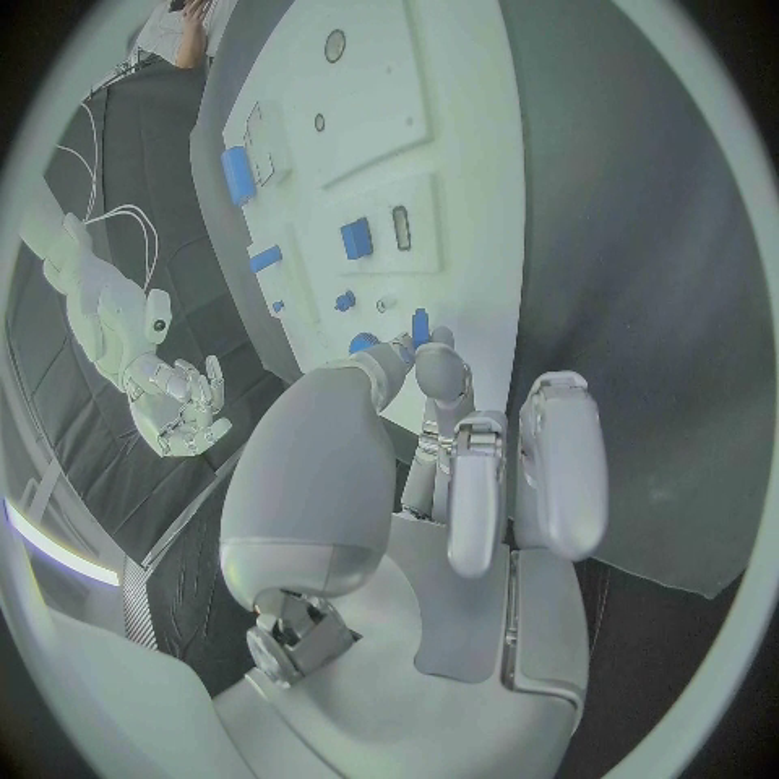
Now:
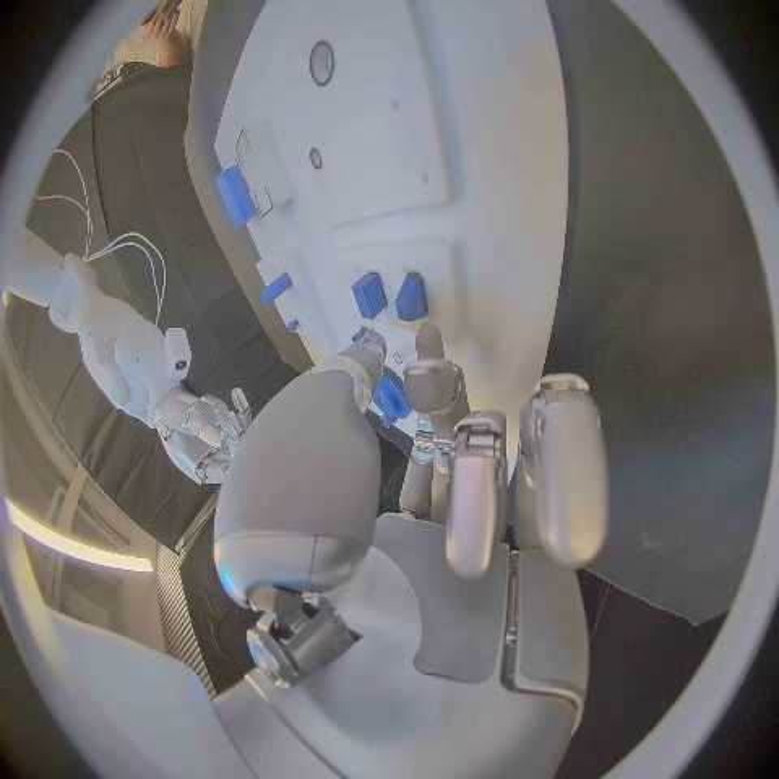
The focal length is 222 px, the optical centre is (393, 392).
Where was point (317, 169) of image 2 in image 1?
[319, 132]
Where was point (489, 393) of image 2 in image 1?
[471, 331]
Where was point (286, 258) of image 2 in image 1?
[277, 232]
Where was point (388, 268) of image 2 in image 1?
[375, 211]
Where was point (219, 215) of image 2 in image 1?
[216, 207]
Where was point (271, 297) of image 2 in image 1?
[256, 268]
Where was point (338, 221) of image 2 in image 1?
[332, 176]
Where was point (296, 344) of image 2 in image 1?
[278, 342]
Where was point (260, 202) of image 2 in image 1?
[262, 170]
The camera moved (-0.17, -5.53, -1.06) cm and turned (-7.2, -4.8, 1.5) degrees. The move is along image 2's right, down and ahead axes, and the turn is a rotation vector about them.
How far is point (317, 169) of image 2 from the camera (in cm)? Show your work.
Match in image 1: (319, 132)
Lens distortion: too large to triangulate
Depth by eye ≈ 11.6 cm
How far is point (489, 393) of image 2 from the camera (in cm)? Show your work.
Match in image 1: (471, 331)
Lens distortion: too large to triangulate
Depth by eye ≈ 15.1 cm
